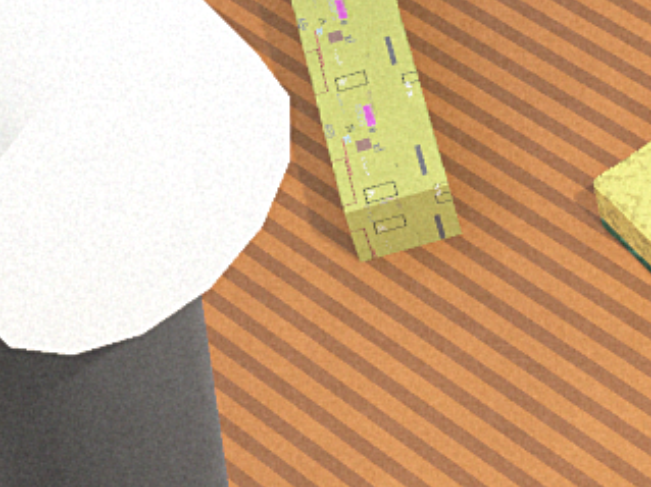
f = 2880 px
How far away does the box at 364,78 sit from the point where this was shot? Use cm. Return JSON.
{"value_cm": 126.9}

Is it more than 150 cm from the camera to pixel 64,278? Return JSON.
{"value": false}

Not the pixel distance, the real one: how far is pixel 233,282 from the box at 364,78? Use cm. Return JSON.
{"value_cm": 10.7}

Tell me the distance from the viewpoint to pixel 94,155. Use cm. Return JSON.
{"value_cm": 78.1}

